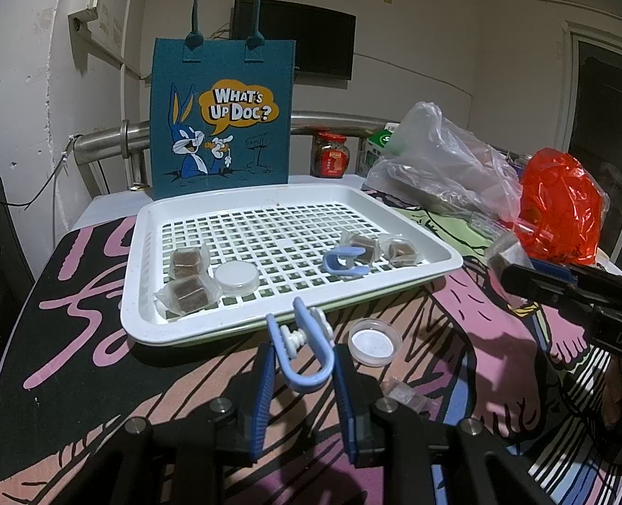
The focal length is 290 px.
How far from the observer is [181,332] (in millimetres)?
152

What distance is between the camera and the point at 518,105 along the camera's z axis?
163.6cm

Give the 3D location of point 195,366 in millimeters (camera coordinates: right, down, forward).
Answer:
(-79, 77, 172)

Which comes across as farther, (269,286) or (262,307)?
(269,286)

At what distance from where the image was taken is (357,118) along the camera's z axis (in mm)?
671

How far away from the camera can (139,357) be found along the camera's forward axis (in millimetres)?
168

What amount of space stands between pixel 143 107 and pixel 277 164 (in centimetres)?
124.2

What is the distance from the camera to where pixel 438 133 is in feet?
1.429

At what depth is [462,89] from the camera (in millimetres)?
1984

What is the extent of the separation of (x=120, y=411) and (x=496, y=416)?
256 mm

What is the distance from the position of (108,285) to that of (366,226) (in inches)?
12.53

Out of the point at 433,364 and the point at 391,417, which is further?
the point at 433,364

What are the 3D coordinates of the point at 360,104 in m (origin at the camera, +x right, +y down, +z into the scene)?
(0.342, -1.024, 1.747)

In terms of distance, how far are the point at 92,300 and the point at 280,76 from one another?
463 mm

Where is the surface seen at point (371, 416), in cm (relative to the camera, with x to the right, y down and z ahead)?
(1.8, 4.8, 7.2)

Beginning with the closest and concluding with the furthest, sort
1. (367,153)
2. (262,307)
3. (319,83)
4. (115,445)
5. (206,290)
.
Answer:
(115,445)
(262,307)
(206,290)
(367,153)
(319,83)

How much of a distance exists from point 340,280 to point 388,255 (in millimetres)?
74

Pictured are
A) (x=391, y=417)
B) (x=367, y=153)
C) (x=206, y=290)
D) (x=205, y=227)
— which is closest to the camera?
(x=391, y=417)

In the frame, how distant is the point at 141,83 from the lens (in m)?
1.125

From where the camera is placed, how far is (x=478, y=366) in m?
0.189

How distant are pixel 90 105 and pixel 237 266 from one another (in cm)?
62.5

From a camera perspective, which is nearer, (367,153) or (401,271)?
(401,271)

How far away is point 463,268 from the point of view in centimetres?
32.1
